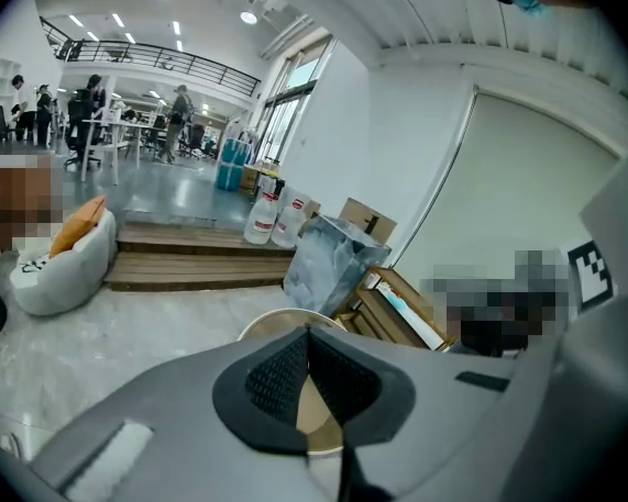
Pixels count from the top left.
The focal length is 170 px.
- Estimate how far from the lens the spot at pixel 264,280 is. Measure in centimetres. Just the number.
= 146.5
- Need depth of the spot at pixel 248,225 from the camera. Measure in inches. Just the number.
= 64.1
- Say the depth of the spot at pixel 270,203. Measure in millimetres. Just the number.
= 1554
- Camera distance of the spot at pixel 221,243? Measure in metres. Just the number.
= 1.429
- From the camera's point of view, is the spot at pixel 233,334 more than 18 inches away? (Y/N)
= Y
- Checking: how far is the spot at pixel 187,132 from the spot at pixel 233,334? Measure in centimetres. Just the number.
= 656.6
